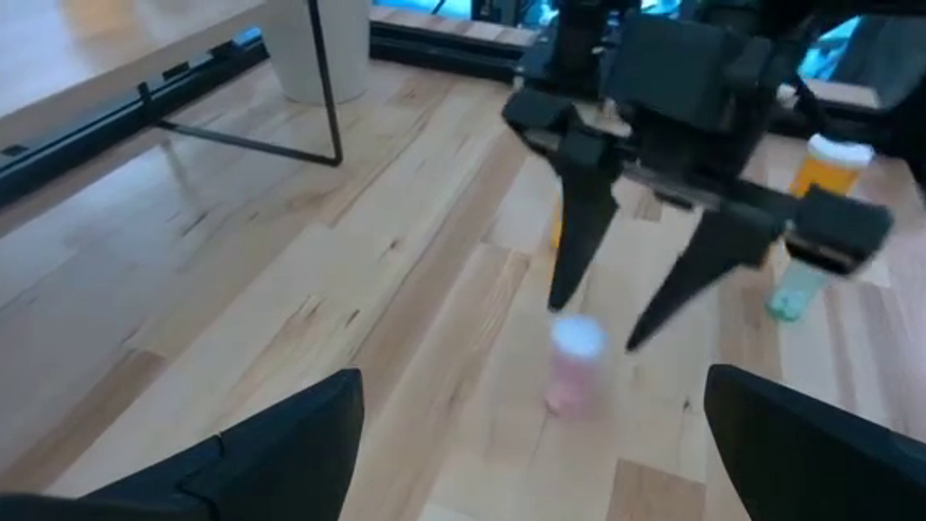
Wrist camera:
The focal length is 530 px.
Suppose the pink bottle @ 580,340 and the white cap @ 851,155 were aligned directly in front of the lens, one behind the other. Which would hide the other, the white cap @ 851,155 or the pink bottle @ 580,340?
the pink bottle
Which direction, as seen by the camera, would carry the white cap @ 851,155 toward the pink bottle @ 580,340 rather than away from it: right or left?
left
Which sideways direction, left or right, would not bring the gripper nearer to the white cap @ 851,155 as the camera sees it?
left
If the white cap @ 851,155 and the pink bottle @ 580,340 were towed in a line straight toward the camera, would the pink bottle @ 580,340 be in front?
yes
